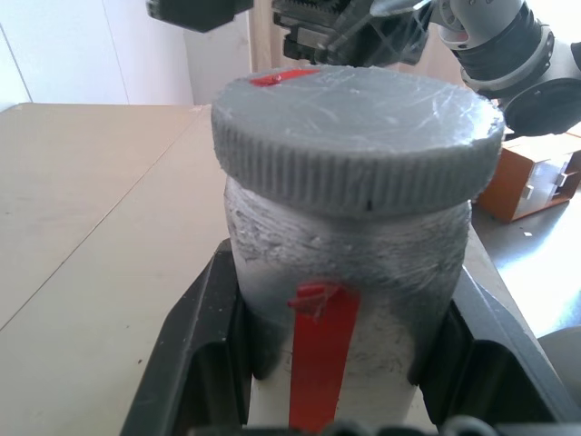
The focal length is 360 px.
Is point (433, 369) more remote from the camera than point (9, 58)? Answer yes or no.
Answer:
no
Check: point (559, 44) nearer than 20cm to camera? Answer yes or no.
Answer:
no
At what distance from the camera does point (166, 168) appear? Use cm. Round it.
Answer:
48cm
What's the distance from my viewpoint to point (244, 388)? Use cm. Round it.
Answer:
7cm
Nearer to camera: point (35, 416), or point (448, 335)?
Answer:
point (448, 335)
How far would I have to move to get from point (166, 168) to point (244, 388) in a straight line? Use cm. Round it.
Answer:
46cm
